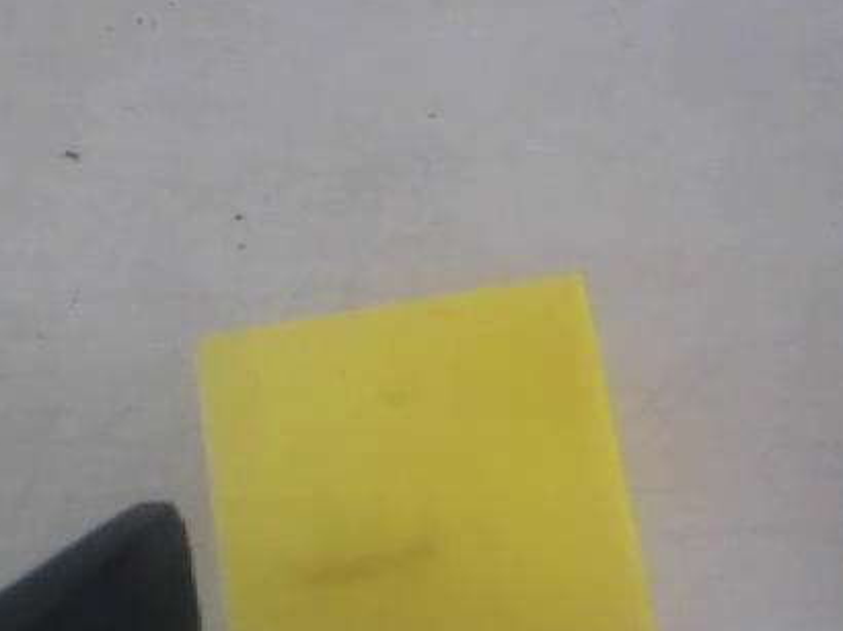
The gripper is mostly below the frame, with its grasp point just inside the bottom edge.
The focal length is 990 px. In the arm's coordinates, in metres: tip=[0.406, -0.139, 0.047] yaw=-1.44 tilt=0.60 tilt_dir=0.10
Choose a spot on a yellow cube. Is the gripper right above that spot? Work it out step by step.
Yellow cube: pixel (422, 504)
Where the gripper would land: (517, 609)
Gap right in the image ≈ -0.015 m
Gap up in the image ≈ 0.015 m
Image right, in the arm's axes = (cos(yaw), sin(yaw)) = (cos(-1.44), sin(-1.44)) = (0.130, -0.991)
Image up, in the arm's axes = (-sin(yaw), cos(yaw)) = (0.991, 0.130)
Move = gap right × image right + gap up × image up = -0.015 × (0.130, -0.991) + 0.015 × (0.991, 0.130) = (0.013, 0.017) m
New position = tip + move = (0.406, -0.139) + (0.013, 0.017) = (0.419, -0.122) m
Distance to move = √(0.013² + 0.017²) = 0.021 m
Lined up (within 0.02 m)? 0.021 ≥ 0.02, so no
